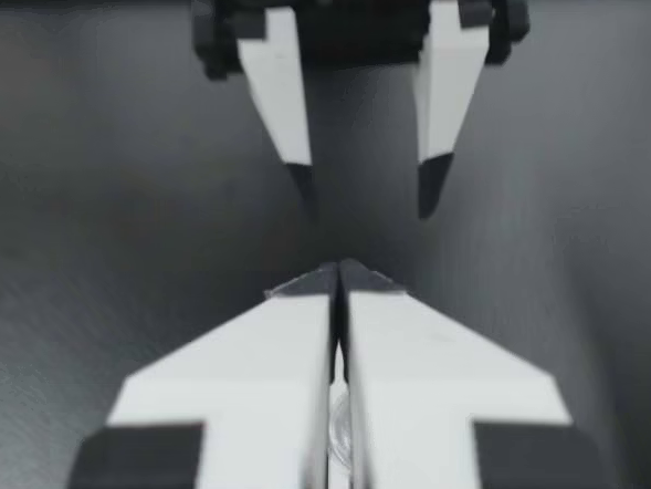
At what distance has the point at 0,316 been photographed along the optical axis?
1.193 ft

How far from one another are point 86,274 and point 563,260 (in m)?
0.254

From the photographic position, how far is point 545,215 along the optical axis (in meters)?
0.394

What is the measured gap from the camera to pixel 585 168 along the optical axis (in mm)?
417

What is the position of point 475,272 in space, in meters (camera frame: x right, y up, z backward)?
(0.079, -0.015, -0.368)

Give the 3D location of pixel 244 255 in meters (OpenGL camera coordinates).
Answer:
(-0.043, -0.006, -0.380)

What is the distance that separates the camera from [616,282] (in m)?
0.362

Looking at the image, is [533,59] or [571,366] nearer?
[571,366]

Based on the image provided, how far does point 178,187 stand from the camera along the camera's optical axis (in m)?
0.416

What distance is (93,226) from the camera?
401 millimetres

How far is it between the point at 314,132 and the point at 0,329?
8.39 inches

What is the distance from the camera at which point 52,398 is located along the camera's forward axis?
33.0cm

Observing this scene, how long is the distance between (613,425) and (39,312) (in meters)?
0.285

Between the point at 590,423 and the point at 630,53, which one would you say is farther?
the point at 630,53

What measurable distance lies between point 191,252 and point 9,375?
0.109m

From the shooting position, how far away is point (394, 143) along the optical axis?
43.6cm

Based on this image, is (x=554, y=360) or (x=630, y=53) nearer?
(x=554, y=360)

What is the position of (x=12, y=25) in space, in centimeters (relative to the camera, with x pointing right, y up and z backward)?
(-23.6, 16.5, -53.5)

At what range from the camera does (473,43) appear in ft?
0.776

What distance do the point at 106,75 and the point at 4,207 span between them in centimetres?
12.7

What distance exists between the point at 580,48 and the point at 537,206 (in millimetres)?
162
